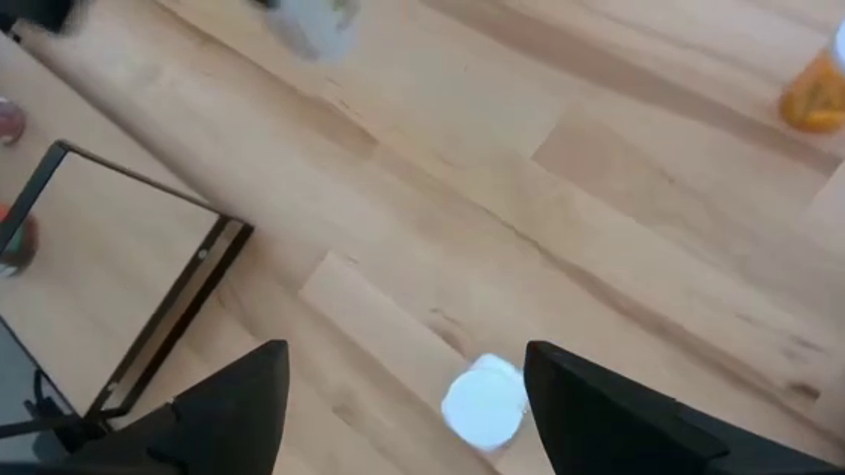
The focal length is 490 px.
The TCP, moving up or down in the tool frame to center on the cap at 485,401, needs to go 9 cm down.
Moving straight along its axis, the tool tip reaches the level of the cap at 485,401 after 12 cm.
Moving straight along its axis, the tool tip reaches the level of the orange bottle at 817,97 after 20 cm.
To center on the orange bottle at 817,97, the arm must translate right.
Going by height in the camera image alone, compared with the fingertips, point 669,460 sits lower.
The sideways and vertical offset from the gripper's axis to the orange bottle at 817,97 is 24 cm right and 5 cm up.
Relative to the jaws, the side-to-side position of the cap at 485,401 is 5 cm right.
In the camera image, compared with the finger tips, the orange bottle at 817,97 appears higher.
